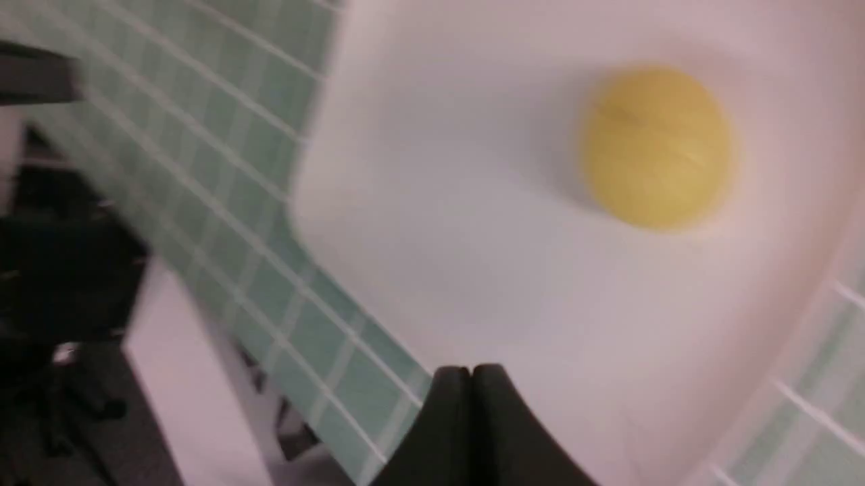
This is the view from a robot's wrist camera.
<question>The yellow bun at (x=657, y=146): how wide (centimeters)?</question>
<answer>Something like 5.8 centimeters.</answer>
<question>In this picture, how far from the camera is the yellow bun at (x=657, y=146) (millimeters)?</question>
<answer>Close to 223 millimeters.</answer>
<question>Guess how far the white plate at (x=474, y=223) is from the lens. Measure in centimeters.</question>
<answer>Roughly 31.7 centimeters from the viewpoint.</answer>
